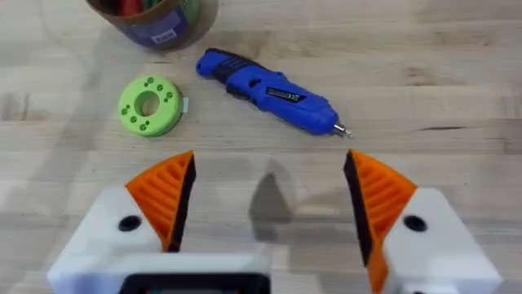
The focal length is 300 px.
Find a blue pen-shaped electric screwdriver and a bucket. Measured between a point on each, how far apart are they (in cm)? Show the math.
Blue pen-shaped electric screwdriver: pixel (259, 85), depth ≈ 36.0 cm
Bucket: pixel (158, 28), depth ≈ 38.8 cm
Difference in the image plane ≈ 15.4 cm
Depth difference = 38.8 - 36.0 = 2.8 cm
Total distance = √(difference in the image plane² + depth difference²) = √(15.4² + 2.8²) = 15.7 cm
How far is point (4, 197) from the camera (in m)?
0.440
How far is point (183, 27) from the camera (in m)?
0.418
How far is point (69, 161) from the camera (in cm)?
43.8
